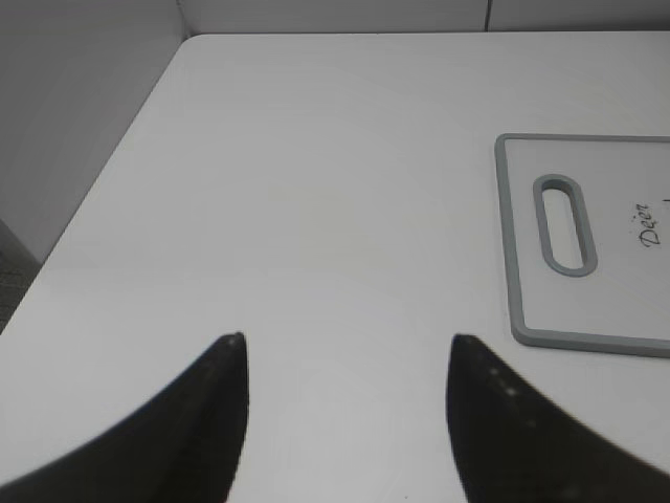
How far into the scene is pixel 430,330, counting from the camera? Round it. Tell me briefly.
15 inches or so.

What's the camera depth reading for pixel 608,321? Round it. Answer in a sentence.
The depth is 14 inches.

Work out how far pixel 311,296 is from the camera's viewpoint. Round it. Tell me briefly.
Around 16 inches.

Compare the depth of pixel 650,298 and pixel 129,427. Which is farther? Answer in a sentence.
I think pixel 650,298.

Pixel 126,301 and pixel 452,240: distance? Round it. Tell me briefly.
11 inches

Pixel 126,301 closer than 30 inches to the lens?
Yep.

Depth to pixel 452,240, please. Round it. Answer in a sentence.
It's roughly 17 inches from the lens.

